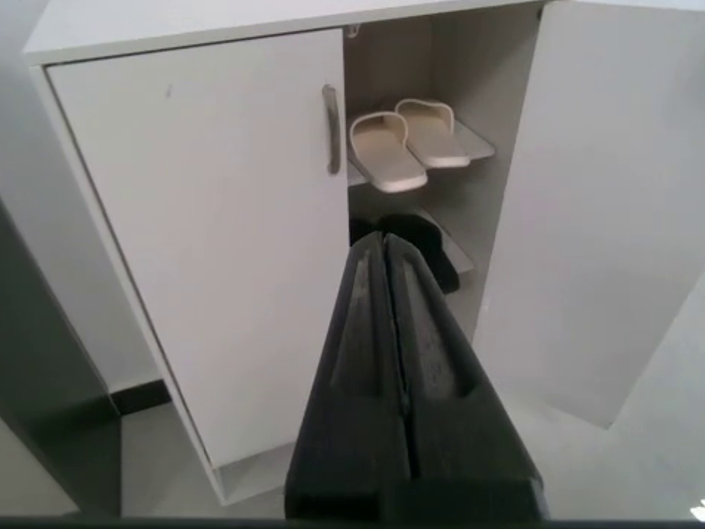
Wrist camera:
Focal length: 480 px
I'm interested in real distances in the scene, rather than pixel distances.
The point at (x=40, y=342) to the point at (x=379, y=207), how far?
54.3 centimetres

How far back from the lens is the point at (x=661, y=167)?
49.6 centimetres

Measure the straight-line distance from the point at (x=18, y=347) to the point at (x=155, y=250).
27.5 centimetres

